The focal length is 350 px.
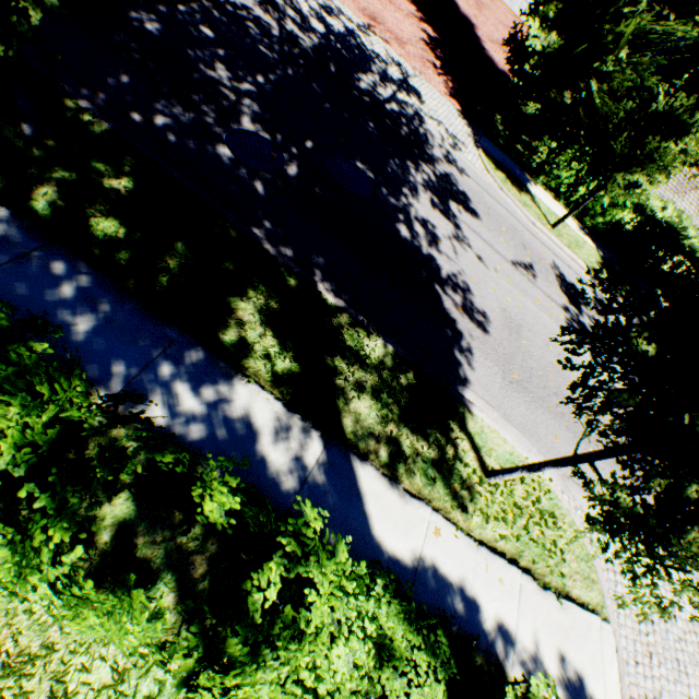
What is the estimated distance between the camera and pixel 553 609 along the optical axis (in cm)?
499

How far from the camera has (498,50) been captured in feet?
60.9

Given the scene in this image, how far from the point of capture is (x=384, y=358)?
18.6ft

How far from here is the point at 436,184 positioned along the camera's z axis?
9.75 metres

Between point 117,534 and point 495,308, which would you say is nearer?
point 117,534

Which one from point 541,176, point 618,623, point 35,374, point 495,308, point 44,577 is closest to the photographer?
point 44,577

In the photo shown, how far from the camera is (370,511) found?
14.3 feet

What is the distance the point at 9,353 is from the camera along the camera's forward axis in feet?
7.31

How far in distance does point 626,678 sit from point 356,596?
5.46 metres

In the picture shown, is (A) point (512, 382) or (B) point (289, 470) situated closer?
(B) point (289, 470)

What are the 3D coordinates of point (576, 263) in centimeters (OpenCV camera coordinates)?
(794, -300, 1224)

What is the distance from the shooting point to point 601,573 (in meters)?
5.77

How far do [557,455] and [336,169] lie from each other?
24.5 ft

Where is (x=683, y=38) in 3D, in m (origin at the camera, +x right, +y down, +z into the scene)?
(20.75, -19.32, 21.73)

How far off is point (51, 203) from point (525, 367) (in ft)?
27.9

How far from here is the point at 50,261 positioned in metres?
3.93

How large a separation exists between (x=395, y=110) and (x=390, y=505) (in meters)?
11.2

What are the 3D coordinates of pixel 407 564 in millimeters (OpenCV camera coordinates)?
(718, 2636, 4293)

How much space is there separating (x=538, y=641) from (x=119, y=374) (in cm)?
623

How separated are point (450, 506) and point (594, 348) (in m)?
2.83

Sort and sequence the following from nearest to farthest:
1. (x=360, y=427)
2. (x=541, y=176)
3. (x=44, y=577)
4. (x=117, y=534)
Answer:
(x=44, y=577) → (x=117, y=534) → (x=360, y=427) → (x=541, y=176)

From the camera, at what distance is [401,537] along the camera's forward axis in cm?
441

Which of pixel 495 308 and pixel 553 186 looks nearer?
pixel 495 308
